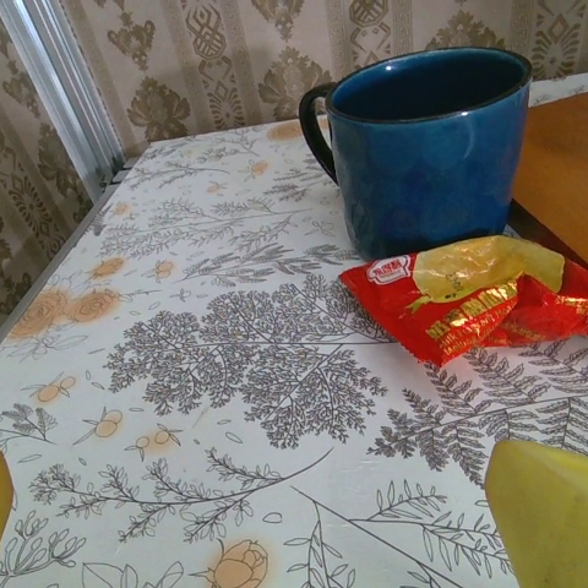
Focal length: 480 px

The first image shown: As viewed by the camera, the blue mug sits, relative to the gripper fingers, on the right.
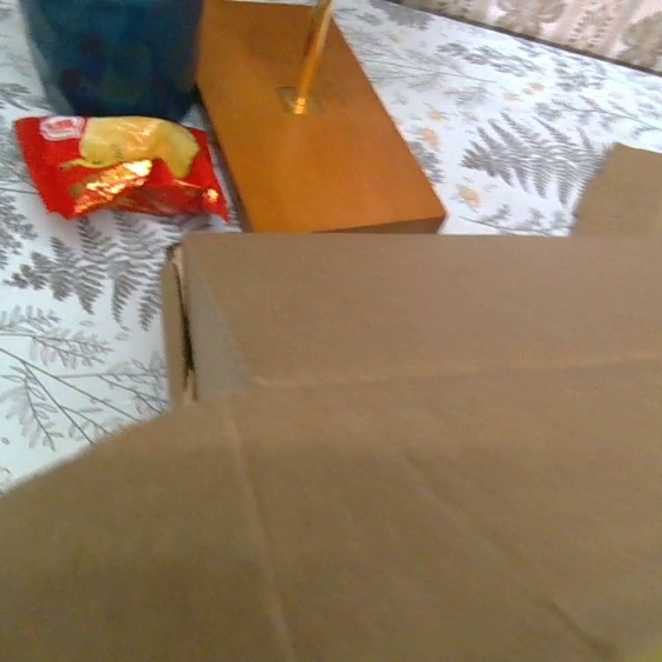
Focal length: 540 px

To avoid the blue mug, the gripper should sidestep right.
